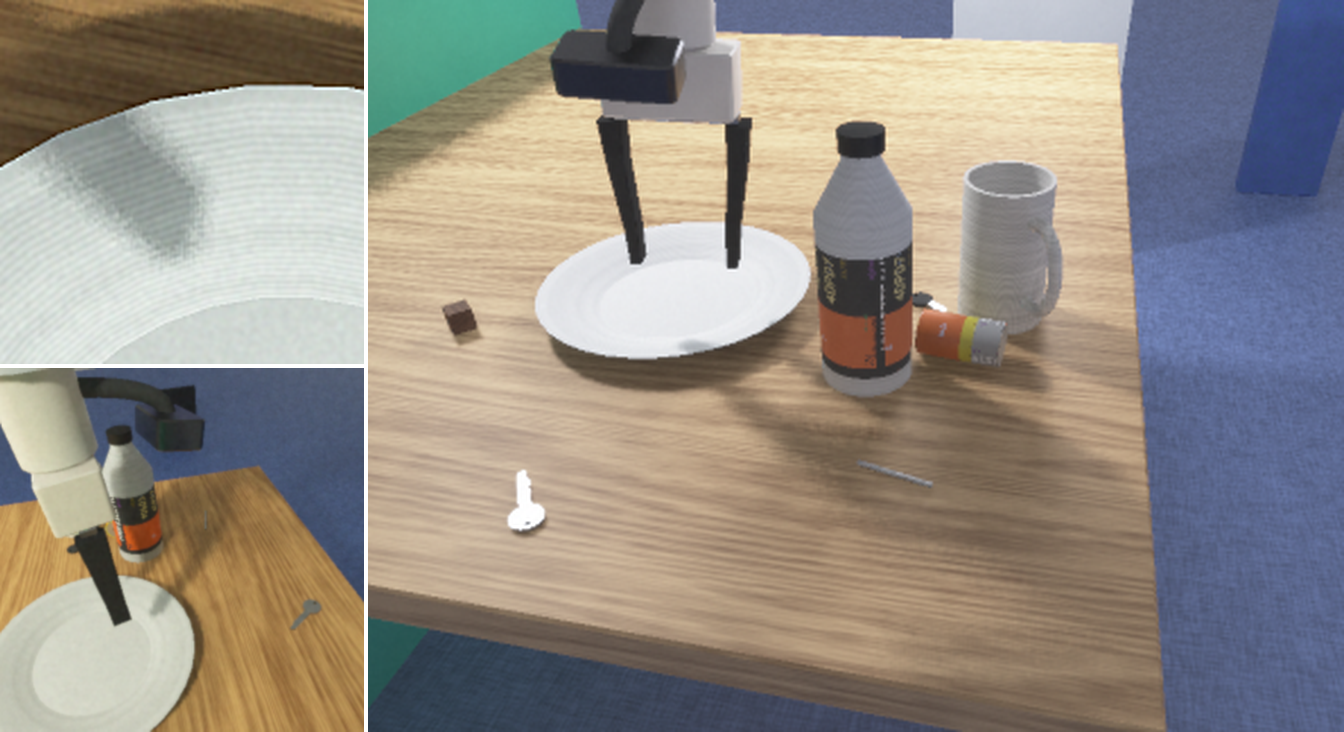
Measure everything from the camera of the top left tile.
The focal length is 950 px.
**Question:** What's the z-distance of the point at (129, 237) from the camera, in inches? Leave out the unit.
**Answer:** 7.9

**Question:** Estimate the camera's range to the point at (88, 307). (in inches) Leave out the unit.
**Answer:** 8.1

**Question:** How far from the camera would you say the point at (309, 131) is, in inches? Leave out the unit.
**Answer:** 7.6

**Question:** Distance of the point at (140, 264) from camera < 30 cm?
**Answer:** yes

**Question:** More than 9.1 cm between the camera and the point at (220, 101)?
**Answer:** yes

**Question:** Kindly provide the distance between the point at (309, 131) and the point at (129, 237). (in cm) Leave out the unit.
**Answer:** 4.4

